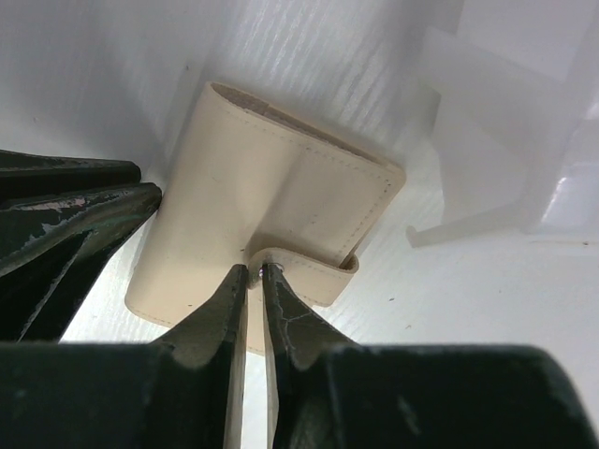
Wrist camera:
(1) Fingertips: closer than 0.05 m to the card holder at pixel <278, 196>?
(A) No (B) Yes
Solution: (B)
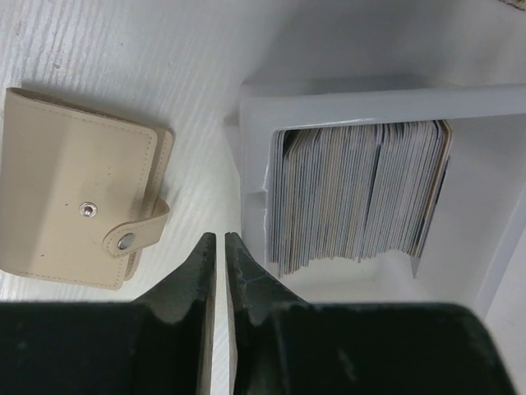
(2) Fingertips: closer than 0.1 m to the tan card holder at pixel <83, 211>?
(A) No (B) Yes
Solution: (B)
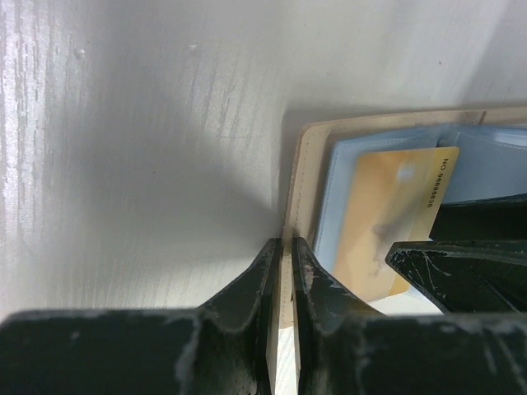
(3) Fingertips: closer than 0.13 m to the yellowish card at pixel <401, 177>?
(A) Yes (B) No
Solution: (A)
